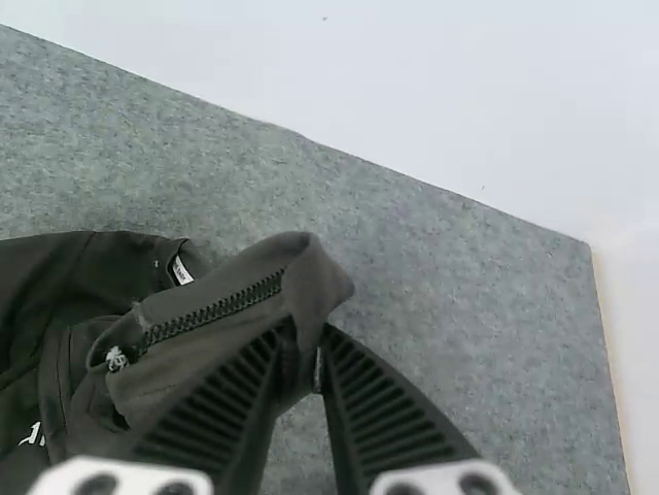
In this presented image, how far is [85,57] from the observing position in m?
0.40

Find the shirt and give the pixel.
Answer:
[207,330]

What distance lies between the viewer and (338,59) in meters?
0.38

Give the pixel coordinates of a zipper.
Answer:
(211,310)

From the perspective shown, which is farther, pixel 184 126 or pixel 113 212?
pixel 184 126

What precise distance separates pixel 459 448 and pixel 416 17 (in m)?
0.33

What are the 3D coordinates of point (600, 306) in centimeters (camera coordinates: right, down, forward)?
(29.8, 6.7, 53.2)

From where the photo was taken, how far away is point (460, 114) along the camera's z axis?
0.42 meters

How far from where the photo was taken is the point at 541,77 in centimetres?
37.3

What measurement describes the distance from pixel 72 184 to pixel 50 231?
0.04 metres

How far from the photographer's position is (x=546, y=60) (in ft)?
1.18

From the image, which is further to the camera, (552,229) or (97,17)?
(552,229)

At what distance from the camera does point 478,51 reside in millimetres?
360

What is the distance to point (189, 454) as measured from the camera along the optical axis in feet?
0.27

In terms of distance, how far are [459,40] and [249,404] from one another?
33.9 centimetres

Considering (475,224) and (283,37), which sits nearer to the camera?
(283,37)

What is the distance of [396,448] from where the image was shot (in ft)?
0.28

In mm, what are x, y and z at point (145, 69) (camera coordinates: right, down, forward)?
(-169, -156, 408)

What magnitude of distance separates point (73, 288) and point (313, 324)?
23.6 centimetres
